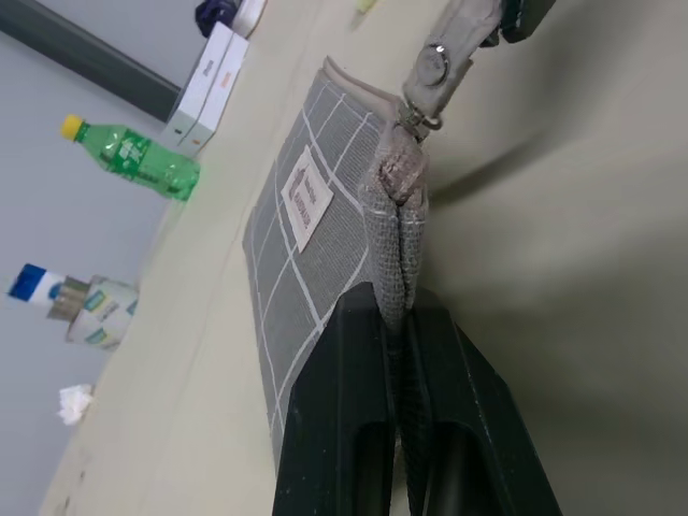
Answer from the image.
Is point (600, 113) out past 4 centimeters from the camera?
Yes

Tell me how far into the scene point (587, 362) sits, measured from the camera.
8.4 centimeters

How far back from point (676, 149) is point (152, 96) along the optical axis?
77.6 centimeters

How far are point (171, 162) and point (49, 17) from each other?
53.6 centimeters

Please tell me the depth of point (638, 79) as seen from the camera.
9.9 centimeters

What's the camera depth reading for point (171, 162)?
50.6 centimeters

